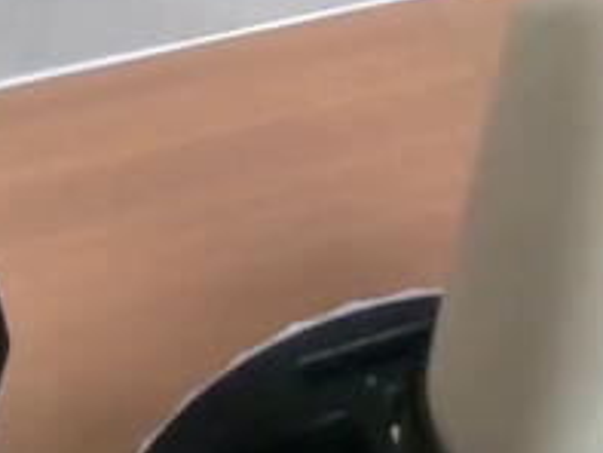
Which object, the surface at x=74, y=169 or the surface at x=56, y=325, has more distance to the camera?
Options: the surface at x=74, y=169 | the surface at x=56, y=325
Answer: the surface at x=74, y=169
Who is nearer to the camera, the surface at x=341, y=22 or the surface at x=255, y=261?
Options: the surface at x=255, y=261 | the surface at x=341, y=22
Answer: the surface at x=255, y=261
The surface at x=329, y=267 nearer to the lens than the surface at x=430, y=93?
Options: No | Yes
Answer: Yes
How far does the surface at x=71, y=426 lie from the point of view of this shot?
Options: 201 millimeters | 398 millimeters
Answer: 398 millimeters
